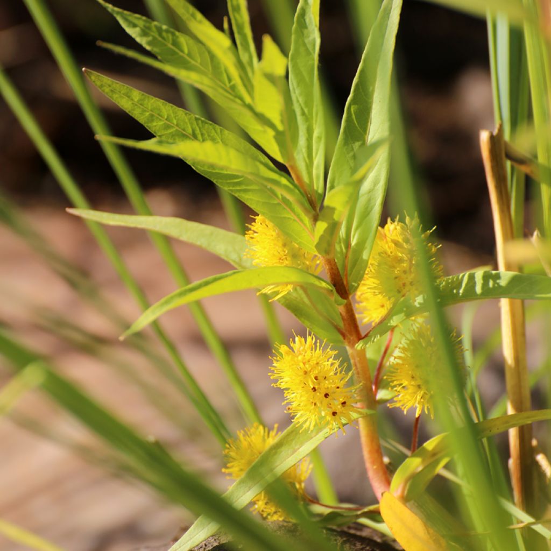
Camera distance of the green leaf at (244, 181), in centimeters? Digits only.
30.4
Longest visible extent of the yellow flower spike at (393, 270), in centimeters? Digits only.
3.6
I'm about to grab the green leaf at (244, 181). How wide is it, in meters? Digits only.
0.015
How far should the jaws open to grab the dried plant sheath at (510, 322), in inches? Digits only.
0.3
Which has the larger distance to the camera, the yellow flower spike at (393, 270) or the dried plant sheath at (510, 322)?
dried plant sheath
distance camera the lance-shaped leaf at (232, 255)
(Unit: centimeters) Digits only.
33.3
